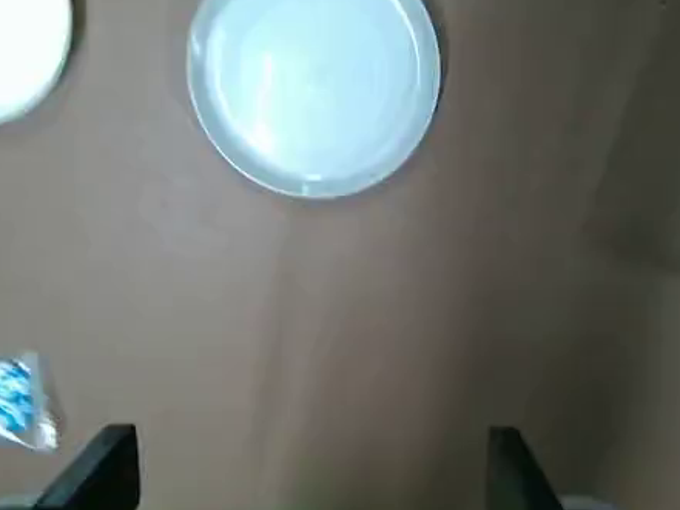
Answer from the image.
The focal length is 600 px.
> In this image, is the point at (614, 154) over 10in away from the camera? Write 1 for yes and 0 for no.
1
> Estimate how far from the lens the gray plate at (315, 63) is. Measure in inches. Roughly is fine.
18in.
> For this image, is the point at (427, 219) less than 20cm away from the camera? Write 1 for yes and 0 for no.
0
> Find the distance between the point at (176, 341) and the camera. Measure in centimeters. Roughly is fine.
55cm.
